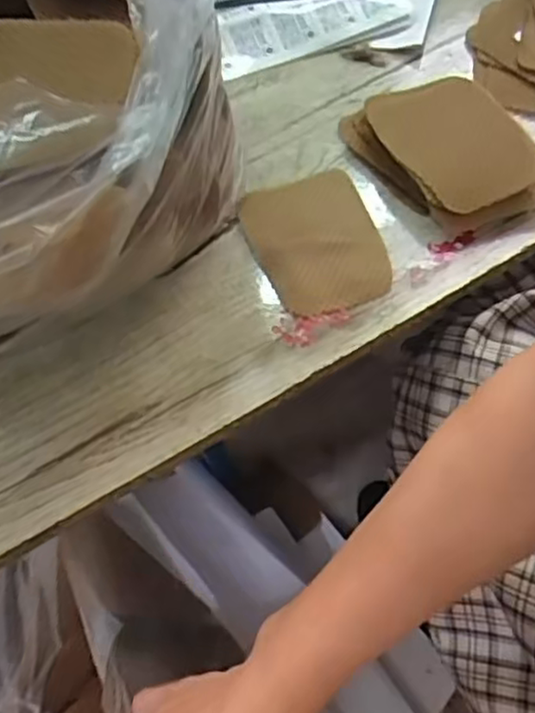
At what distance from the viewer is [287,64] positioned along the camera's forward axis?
0.60m

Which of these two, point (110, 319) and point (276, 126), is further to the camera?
point (276, 126)

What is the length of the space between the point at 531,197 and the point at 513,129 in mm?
80

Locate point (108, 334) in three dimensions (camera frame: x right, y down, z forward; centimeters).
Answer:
(-10.8, -1.5, 47.4)

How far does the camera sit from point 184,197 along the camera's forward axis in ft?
1.43

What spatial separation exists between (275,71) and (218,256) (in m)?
0.21

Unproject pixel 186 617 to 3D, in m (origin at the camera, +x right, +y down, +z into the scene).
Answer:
(-0.065, 0.213, 0.578)

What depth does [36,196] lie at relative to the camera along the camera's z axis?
30.0 centimetres

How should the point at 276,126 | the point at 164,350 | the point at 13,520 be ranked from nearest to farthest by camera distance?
the point at 13,520 < the point at 164,350 < the point at 276,126

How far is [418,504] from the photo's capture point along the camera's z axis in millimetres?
339

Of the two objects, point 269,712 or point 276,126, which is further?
point 276,126

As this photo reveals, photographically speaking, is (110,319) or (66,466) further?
(110,319)

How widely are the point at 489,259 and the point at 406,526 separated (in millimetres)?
232

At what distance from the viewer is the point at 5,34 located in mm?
362

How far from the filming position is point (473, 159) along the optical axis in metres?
0.50

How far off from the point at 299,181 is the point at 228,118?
7.6 centimetres

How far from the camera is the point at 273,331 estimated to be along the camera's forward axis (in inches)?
18.51

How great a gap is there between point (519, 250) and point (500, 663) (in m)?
0.31

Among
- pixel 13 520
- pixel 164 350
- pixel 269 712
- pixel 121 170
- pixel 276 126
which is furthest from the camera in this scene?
pixel 276 126

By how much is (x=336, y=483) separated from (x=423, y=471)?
63.2 centimetres

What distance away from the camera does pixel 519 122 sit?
1.766 ft

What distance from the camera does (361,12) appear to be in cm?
61.1

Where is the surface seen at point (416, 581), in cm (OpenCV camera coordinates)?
(7.4, 11.2, 34.2)
